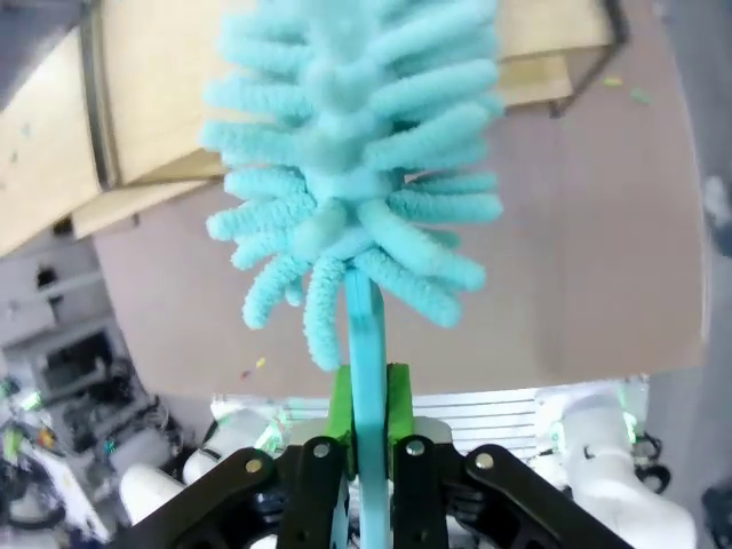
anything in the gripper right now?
Yes, it's gripping the handle of a teal duster.
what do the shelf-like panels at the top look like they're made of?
Light wood or plywood
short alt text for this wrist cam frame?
A robot gripper holds up a fluffy teal duster above a brown surface, with wooden furniture and white robot arms in view.
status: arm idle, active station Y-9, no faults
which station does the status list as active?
The active station is Y-9.
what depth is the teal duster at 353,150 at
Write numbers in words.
Nine centimetres
